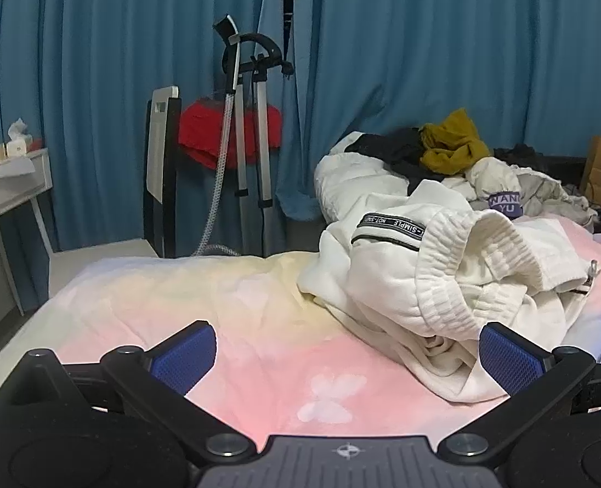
Depth of the surface at 45,289 minus depth of the surface at 49,87, in meters? Just the number. 0.24
Looking at this photo, what's the depth of the surface at 249,386, in meters? Just the number. 0.46
distance from the surface at 49,87 to the surface at 350,385, in meters? Just the number. 1.88
What is the depth value of the surface at 350,385, in meters? Just the number. 0.45
Please compute the straight-line distance between the surface at 249,386 and the surface at 522,95. Answer in meters. Just the number. 1.69
Estimate the camera's range to the surface at 156,147. Answer in meters. Just the number. 1.37
Can you measure the surface at 156,147 to the surface at 45,289, in meters? Just the number. 1.07
